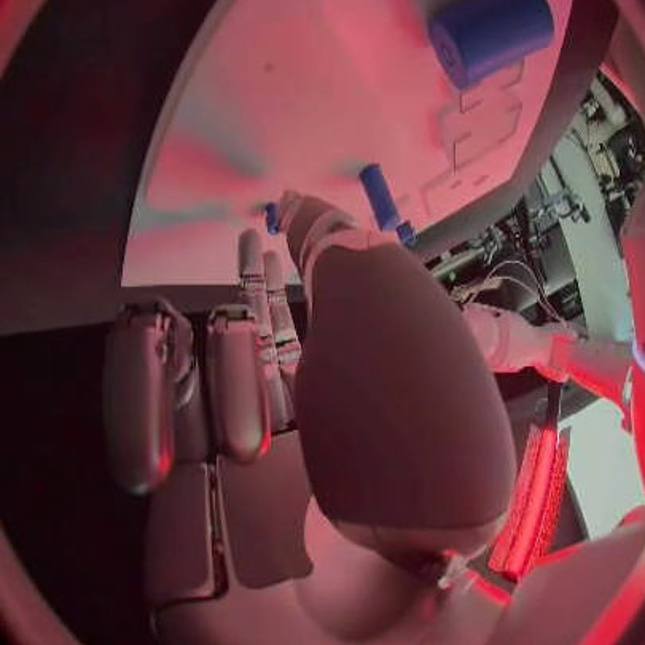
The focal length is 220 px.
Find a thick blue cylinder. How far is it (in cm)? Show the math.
Position in the image: (371, 179)
Edge pixels: (368, 167), (392, 229)
Size in the image = √((392 − 368)² + (229 − 167)²) = 66 px
Actual size ≈ 3.9 cm
Depth = focal length × actual size ÷ size in the image = 220 × 3.9 ÷ 66 = 13.0 cm
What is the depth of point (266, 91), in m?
0.078
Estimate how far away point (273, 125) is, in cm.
9.5
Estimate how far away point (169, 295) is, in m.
0.200
